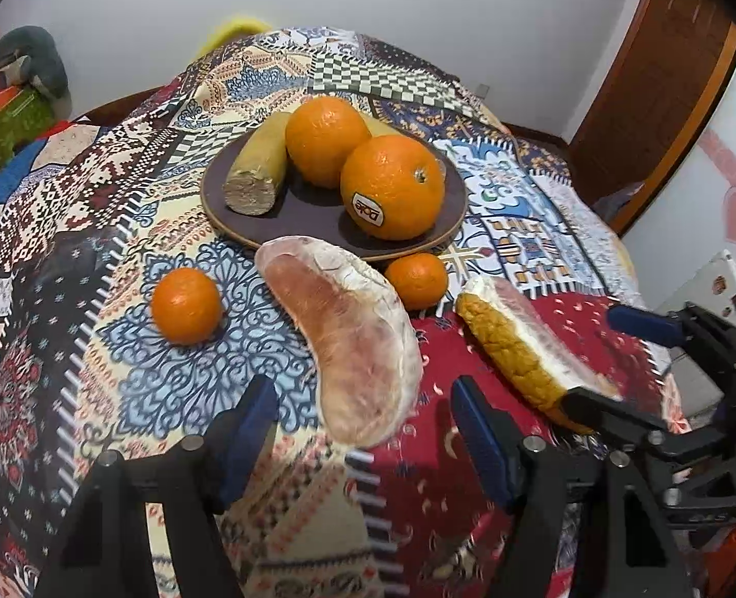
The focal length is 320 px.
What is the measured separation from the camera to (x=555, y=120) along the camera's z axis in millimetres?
1660

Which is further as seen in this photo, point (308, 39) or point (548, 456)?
point (308, 39)

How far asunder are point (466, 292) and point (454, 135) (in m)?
0.24

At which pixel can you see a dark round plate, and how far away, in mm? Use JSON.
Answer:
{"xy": [311, 215], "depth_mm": 201}

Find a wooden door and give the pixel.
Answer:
(661, 80)

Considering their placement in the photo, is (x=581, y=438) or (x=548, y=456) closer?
(x=548, y=456)

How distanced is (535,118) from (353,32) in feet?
5.71

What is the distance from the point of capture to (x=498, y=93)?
4.714 feet

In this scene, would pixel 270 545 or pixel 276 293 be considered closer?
pixel 270 545

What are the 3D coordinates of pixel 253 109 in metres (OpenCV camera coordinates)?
(-0.135, -0.225, 0.306)

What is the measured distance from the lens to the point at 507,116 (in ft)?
5.27

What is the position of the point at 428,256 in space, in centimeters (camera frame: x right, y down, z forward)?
(3.1, -2.2, 15.8)

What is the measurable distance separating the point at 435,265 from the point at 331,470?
0.349ft

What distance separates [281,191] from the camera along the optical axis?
0.21m

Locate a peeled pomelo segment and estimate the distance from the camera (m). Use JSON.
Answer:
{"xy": [353, 338], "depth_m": 0.126}

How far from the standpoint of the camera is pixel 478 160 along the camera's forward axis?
11.33 inches

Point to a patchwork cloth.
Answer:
[80,255]

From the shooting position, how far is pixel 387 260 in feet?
0.54

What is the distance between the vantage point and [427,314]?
16.6cm

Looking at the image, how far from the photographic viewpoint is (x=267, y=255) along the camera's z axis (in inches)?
5.53

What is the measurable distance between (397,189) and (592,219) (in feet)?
0.96
